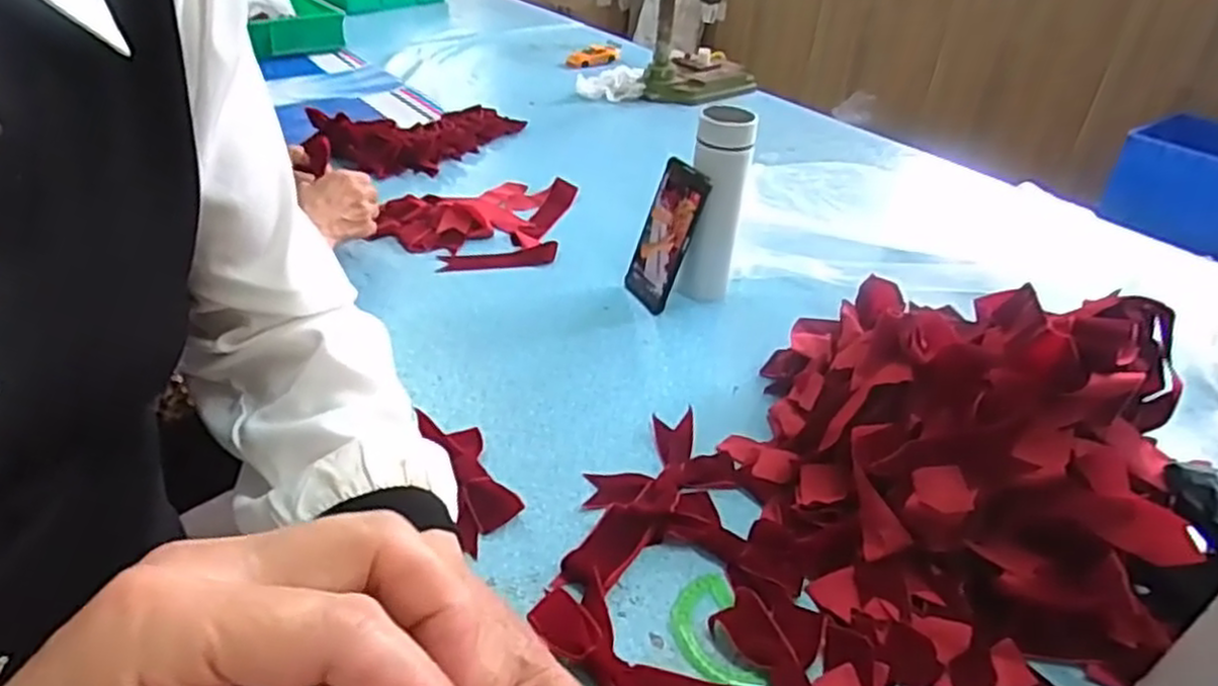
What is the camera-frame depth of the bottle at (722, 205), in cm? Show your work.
Edges: (731, 106), (696, 300)
Real span across the view ≈ 23.0 cm
Span in pixels = √((731 − 696)² + (300 − 106)²) = 197 px
Focal length ≈ 750 px
Depth = focal length × real span ÷ span in pixels = 750 × 23.0 ÷ 197 = 87.6 cm
